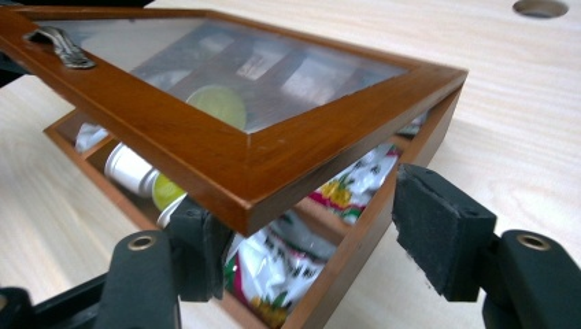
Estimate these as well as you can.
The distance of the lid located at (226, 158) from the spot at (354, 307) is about 14 cm.
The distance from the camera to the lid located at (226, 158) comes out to 7 cm.
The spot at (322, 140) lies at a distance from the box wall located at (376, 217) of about 8 cm.
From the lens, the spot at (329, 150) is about 8 cm away.
